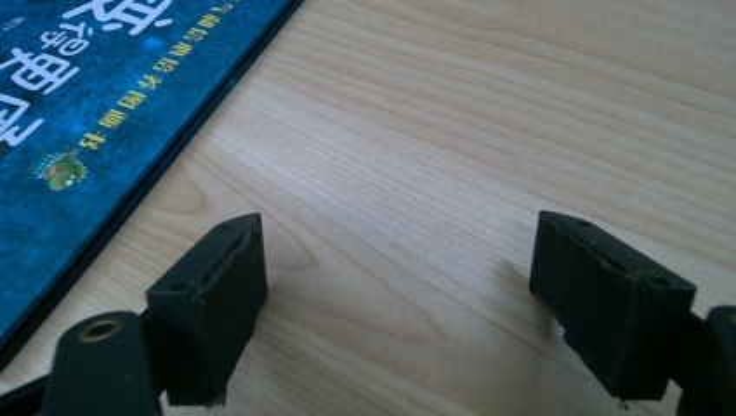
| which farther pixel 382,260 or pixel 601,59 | pixel 601,59 |
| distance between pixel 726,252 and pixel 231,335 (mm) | 138 |
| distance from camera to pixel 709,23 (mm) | 164 |
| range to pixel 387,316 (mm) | 101 |
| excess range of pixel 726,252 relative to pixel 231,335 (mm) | 41 |
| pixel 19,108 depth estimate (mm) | 125 |
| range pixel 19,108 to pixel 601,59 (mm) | 215 |
